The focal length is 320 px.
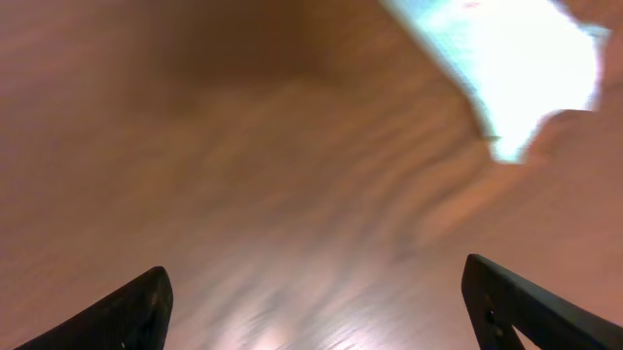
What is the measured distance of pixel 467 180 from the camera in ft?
0.639

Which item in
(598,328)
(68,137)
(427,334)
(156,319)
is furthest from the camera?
(427,334)

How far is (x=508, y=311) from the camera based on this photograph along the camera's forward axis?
0.074m

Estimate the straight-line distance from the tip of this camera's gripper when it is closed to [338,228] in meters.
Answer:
0.093

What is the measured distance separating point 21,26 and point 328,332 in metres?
0.235

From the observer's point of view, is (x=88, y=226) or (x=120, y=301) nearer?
(x=120, y=301)

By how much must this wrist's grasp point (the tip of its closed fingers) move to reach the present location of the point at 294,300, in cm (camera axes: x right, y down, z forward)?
(-0.8, 4.1, 9.4)

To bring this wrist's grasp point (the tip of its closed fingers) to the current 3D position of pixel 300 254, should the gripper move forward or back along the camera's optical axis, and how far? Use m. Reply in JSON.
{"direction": "forward", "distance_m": 0.091}

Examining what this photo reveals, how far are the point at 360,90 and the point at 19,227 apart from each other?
198mm

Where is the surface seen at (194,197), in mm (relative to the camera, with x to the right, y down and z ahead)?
(-63, 13, 175)

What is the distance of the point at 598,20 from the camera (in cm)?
20.4

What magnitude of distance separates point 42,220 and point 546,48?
1.005ft

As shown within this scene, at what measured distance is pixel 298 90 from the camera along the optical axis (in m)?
0.177

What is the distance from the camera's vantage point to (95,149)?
166 mm

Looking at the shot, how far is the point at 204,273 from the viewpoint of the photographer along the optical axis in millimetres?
180

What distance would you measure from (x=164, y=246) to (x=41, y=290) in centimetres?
6.9

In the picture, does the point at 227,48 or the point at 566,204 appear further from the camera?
the point at 566,204

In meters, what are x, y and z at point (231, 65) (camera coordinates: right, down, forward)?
(-0.042, -0.059, 0.172)

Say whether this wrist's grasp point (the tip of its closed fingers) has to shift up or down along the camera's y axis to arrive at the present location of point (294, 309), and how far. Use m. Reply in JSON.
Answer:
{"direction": "down", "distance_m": 0.047}

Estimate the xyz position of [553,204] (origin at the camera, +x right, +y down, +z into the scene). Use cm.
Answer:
(15.8, 2.0, 20.2)

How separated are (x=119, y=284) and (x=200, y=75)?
125mm

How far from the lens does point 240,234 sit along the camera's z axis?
181mm

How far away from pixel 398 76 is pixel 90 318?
0.574ft

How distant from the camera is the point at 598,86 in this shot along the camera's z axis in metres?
0.200

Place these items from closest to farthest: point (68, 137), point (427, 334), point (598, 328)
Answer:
point (598, 328) → point (68, 137) → point (427, 334)

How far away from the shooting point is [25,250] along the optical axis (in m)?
0.167

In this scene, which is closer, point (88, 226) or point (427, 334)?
point (88, 226)
